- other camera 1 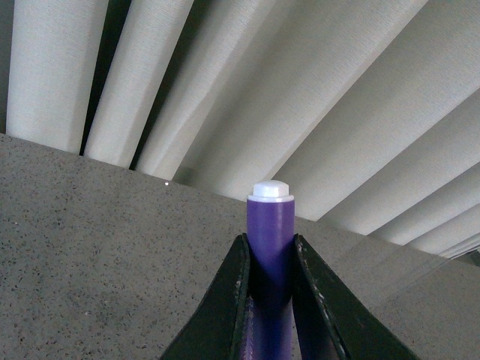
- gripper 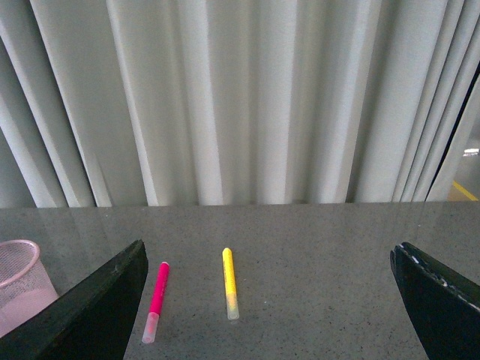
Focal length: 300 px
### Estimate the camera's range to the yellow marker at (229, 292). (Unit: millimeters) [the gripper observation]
439 mm

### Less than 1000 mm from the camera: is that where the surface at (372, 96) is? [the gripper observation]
Yes

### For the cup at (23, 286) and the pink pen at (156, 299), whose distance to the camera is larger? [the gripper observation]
The pink pen

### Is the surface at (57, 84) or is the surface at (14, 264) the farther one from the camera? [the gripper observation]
The surface at (57, 84)

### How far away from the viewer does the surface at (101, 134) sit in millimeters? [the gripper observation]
600 mm

